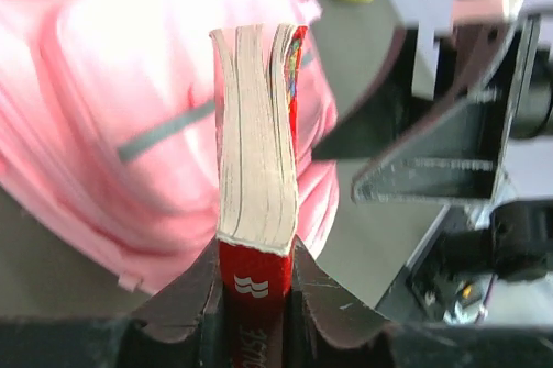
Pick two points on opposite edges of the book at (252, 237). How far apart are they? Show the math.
Actual size ≈ 1.5 cm
Endpoints: (218, 237), (294, 237)
Size in pixels = 294 - 218 = 76 px
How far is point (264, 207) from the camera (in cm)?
8.6
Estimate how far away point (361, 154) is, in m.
0.331
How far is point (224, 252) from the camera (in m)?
0.086
